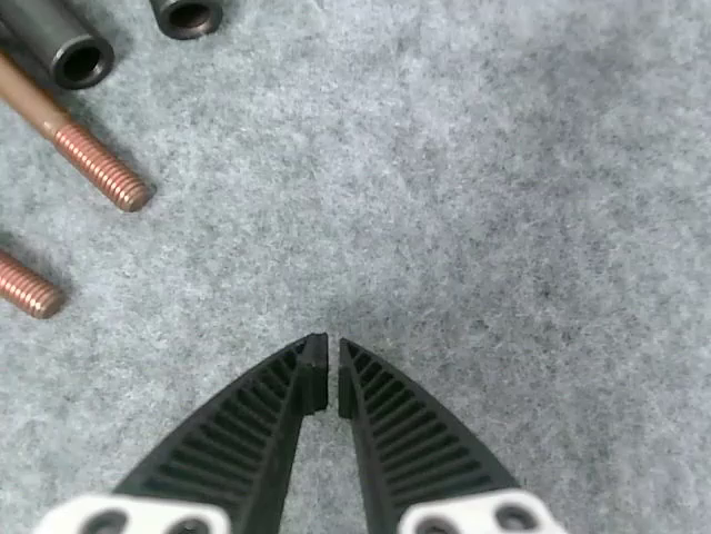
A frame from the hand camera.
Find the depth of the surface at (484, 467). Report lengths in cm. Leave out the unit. 8.7
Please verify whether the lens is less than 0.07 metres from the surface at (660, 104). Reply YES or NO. NO
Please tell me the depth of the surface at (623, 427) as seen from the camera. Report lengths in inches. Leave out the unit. 5.4
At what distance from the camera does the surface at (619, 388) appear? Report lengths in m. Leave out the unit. 0.139
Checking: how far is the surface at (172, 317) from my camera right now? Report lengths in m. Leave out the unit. 0.138
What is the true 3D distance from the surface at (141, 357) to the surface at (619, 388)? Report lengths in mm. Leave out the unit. 131
